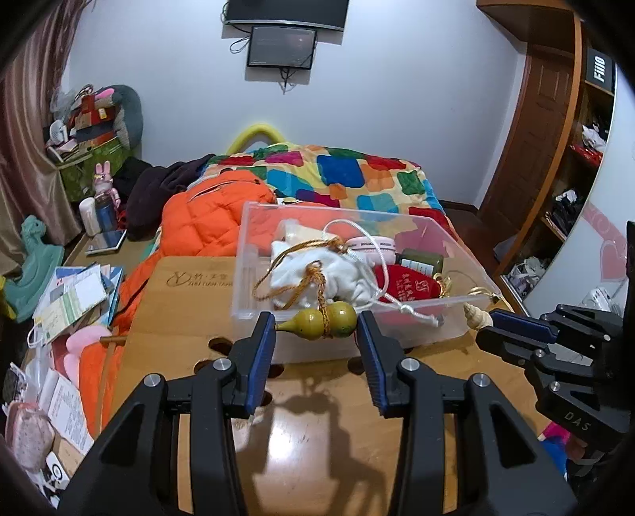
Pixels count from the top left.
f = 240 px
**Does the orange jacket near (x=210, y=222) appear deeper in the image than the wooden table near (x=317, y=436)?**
yep

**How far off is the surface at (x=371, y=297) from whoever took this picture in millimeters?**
approx. 166 millimeters

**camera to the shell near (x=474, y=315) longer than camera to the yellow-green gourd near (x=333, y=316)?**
yep

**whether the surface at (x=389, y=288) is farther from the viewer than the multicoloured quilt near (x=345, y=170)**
nope

